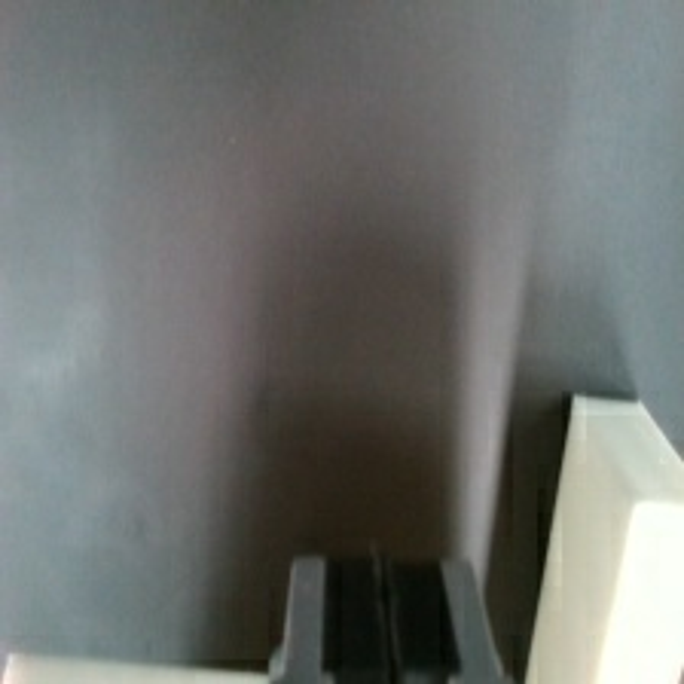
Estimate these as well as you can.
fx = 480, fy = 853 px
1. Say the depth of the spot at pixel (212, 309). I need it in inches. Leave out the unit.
4.9
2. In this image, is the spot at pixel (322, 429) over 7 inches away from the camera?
Nope
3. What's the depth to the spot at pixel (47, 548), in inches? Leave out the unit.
5.4
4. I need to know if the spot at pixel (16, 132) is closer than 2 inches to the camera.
Nope
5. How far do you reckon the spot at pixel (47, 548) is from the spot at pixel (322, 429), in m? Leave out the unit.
0.081
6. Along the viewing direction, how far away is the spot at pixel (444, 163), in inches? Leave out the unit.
4.7
